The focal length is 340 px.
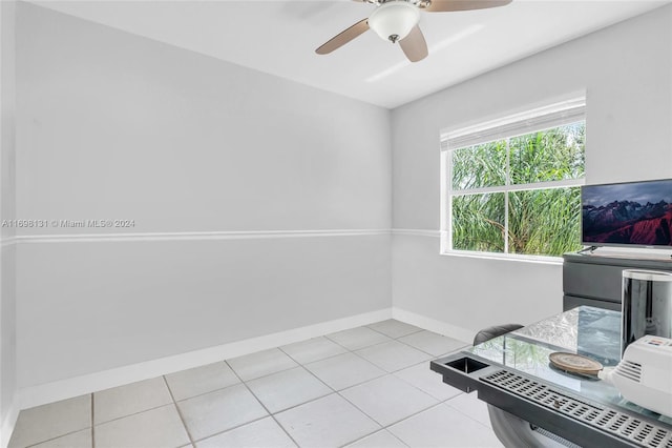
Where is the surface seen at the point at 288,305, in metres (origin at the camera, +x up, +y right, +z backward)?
(-0.82, -0.48, -3.37)

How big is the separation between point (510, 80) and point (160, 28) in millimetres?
2923

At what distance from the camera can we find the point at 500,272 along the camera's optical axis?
3119 mm

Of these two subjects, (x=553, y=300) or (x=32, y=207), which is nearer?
(x=32, y=207)

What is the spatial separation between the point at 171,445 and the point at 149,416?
374 mm

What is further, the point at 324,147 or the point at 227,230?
the point at 324,147

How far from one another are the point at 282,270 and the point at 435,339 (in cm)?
171

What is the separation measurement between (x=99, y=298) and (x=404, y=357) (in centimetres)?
250

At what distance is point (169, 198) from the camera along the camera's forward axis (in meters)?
2.73

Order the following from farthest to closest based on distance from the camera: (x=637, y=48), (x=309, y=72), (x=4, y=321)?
(x=309, y=72) → (x=637, y=48) → (x=4, y=321)

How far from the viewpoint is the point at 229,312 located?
3016 mm

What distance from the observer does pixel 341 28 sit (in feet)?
8.13

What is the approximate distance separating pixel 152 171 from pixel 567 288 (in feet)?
10.4

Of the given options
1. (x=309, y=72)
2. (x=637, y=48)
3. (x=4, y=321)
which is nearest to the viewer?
(x=4, y=321)

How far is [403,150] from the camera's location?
408cm

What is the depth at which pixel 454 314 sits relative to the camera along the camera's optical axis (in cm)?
350

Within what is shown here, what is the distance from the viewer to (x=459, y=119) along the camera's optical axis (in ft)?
11.3

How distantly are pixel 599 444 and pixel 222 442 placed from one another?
190 centimetres

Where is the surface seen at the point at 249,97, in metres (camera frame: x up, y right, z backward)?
(1.18, -0.81, -3.12)

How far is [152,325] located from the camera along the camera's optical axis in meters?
2.65

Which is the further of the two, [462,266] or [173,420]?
[462,266]

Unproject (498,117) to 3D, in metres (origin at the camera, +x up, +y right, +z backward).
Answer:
(0.98, 1.50, -3.10)

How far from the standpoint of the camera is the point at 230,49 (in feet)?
9.13
